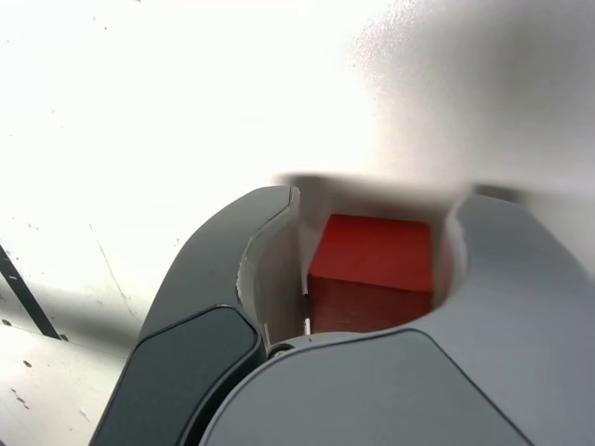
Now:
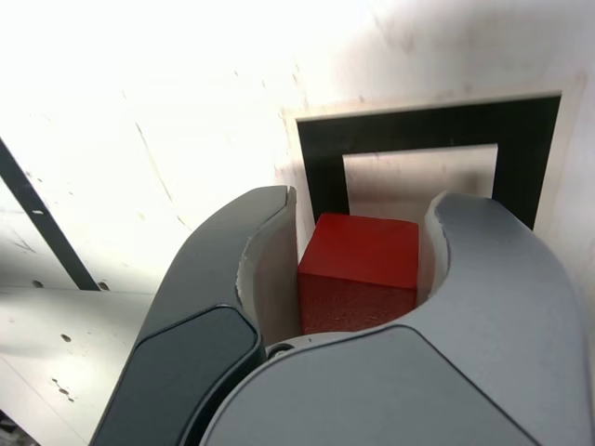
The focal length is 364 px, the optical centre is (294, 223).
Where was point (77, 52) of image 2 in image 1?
[54, 191]
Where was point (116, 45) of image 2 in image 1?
[85, 195]
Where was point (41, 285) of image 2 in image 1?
[9, 324]
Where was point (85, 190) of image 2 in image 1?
[54, 274]
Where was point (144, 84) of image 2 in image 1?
[105, 222]
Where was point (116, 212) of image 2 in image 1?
[78, 293]
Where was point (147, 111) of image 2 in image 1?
[107, 239]
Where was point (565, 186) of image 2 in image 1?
hidden
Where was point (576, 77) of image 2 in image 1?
hidden
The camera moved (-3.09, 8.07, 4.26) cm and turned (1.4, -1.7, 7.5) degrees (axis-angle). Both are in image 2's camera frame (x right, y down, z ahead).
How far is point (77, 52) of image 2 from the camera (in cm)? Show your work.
In image 1: (54, 191)
Lens distortion: small
Corrected for the turn = (54, 191) rotated by (-1.4, 1.7, -7.5) degrees = (68, 231)
Disparity in y = 231 - 52 = 179 px
Pixels from centre = 231 - 223 = 8 px
Depth = (focal length * move down - pixels from centre * move ahead) / disparity = (364 * 8.07 - 8 * 4.26) / 179 = (2937.48 - 34.08) / 179 = 2903.4 / 179 = 16.2 cm
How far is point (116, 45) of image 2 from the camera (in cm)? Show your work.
In image 1: (85, 195)
Lens distortion: small
Corrected for the turn = (85, 195) rotated by (-1.4, 1.7, -7.5) degrees = (98, 231)
Disparity in y = 231 - 45 = 186 px
Pixels from centre = 231 - 223 = 8 px
Depth = (focal length * move down - pixels from centre * move ahead) / disparity = (364 * 8.07 - 8 * 4.26) / 186 = (2937.48 - 34.08) / 186 = 2903.4 / 186 = 15.6 cm
